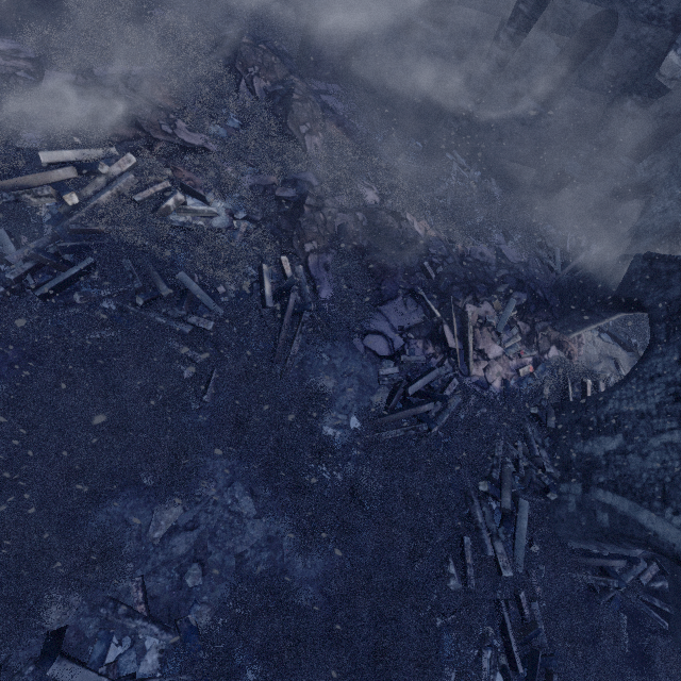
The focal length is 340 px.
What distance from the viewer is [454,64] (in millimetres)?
11102

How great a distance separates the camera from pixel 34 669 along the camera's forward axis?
4.43 metres

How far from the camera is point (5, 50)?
319 inches

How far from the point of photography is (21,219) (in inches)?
258

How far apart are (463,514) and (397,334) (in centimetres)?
437

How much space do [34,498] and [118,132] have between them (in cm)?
771

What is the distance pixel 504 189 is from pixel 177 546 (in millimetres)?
14997

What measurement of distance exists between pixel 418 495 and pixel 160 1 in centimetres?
1592

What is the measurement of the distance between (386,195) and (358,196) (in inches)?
41.6

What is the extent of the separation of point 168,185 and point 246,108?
3.98m

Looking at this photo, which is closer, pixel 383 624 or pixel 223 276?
pixel 383 624

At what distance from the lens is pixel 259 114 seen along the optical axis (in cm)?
998

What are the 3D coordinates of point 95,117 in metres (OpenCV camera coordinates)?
(-5.58, -5.07, 7.75)

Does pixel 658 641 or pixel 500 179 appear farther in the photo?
pixel 500 179

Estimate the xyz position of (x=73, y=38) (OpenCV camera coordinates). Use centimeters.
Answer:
(-671, -759, 857)

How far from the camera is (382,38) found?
36.1 ft

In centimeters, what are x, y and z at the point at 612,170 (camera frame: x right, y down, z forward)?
(1004, -627, 1257)

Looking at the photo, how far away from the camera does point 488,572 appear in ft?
22.8

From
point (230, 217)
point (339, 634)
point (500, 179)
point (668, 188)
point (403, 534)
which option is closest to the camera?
point (339, 634)

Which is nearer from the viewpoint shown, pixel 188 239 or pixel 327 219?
pixel 188 239

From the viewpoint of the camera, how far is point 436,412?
321 inches

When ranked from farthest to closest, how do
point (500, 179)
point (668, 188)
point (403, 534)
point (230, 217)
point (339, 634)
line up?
1. point (500, 179)
2. point (668, 188)
3. point (230, 217)
4. point (403, 534)
5. point (339, 634)

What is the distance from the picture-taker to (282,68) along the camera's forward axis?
10945 mm
